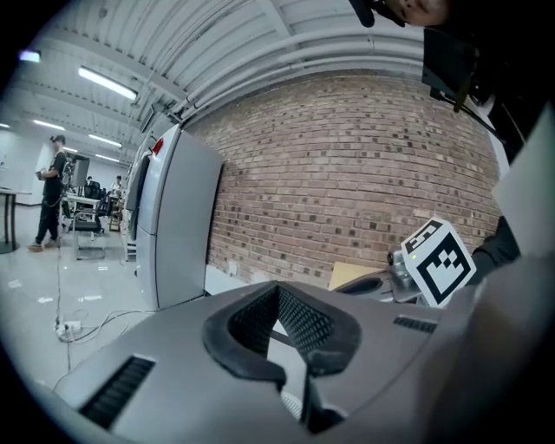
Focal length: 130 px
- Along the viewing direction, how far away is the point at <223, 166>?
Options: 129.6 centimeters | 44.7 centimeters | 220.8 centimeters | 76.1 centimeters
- 129.6 centimeters
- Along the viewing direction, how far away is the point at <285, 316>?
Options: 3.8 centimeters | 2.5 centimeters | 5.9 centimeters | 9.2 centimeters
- 9.2 centimeters
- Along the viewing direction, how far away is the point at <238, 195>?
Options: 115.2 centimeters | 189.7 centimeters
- 115.2 centimeters
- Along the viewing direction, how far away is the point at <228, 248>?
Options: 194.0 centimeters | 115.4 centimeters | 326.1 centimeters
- 115.4 centimeters
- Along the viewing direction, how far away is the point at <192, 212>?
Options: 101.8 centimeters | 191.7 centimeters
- 101.8 centimeters
